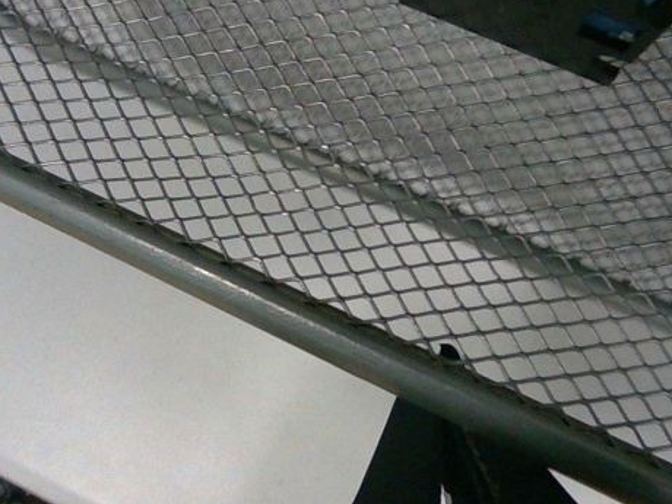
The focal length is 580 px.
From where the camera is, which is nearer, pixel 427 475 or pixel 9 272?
pixel 427 475

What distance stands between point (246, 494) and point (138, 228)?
0.12 m

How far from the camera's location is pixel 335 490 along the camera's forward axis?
0.558 ft

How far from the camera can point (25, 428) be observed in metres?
0.19

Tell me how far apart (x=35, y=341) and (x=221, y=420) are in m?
0.07

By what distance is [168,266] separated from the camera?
0.254ft

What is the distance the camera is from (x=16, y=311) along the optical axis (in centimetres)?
19.0

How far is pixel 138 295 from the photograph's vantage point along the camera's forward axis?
182mm

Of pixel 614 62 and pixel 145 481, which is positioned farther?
pixel 145 481

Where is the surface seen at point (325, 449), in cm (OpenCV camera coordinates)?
(-0.3, 5.7, 17.1)

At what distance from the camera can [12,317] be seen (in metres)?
0.19

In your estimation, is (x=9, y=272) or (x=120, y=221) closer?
(x=120, y=221)

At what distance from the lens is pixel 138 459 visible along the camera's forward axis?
18.0 cm

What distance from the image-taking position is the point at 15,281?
0.625 ft

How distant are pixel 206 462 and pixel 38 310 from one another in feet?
0.24

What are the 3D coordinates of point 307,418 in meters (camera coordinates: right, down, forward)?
(-0.008, 0.049, 0.172)

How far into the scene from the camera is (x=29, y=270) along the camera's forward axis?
190mm

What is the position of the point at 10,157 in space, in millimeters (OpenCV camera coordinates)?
(-46, -14, 84)

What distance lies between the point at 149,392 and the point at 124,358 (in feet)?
0.04

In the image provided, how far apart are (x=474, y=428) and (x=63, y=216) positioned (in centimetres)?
6.1
